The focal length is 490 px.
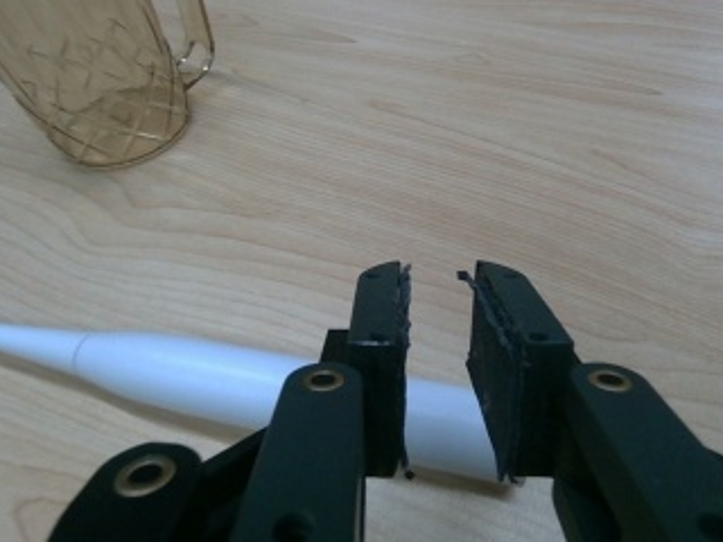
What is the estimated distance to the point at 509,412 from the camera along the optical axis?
0.253 ft

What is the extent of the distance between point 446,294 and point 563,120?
12.0cm

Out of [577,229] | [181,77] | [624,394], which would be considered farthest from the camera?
[181,77]

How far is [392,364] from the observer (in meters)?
0.076

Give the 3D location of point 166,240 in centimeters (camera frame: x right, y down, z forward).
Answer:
(-8.5, -1.3, 22.0)

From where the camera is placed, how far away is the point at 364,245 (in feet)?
0.677

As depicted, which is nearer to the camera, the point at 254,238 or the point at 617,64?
the point at 254,238

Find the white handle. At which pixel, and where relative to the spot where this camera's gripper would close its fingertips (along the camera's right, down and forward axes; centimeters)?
(258,382), offset (-4.8, 2.8, 4.3)

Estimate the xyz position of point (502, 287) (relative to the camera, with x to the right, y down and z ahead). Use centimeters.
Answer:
(2.7, 0.3, 9.1)

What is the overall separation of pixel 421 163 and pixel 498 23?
0.440ft

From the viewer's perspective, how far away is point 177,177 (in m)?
0.244

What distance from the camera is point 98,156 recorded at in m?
0.245

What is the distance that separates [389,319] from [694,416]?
0.423ft

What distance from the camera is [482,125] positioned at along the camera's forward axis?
24.3cm

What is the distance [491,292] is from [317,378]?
0.039 m

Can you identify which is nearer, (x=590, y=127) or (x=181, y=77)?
(x=590, y=127)

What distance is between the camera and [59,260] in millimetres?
220

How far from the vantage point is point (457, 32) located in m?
0.295
